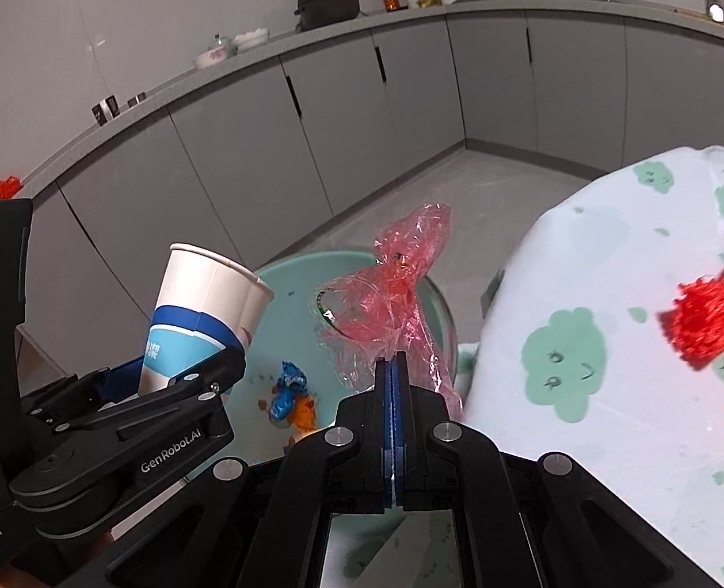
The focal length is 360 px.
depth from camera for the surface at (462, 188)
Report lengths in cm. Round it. 144 cm
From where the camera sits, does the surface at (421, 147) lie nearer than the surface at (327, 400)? no
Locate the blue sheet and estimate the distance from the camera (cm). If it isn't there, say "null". null
